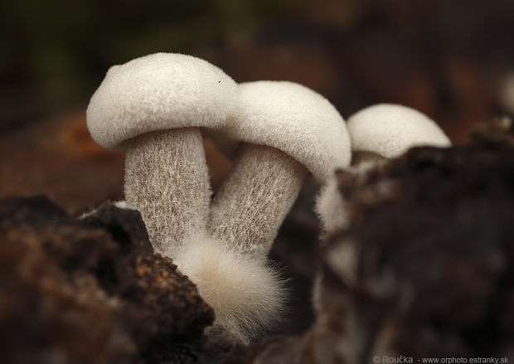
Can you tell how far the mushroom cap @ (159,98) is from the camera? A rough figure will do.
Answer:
Around 7 centimeters
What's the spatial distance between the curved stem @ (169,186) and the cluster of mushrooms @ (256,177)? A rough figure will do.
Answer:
Around 1 centimeter
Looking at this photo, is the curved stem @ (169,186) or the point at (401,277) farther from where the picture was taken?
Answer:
The curved stem @ (169,186)
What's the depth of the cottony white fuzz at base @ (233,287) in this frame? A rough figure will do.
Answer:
Around 7 centimeters
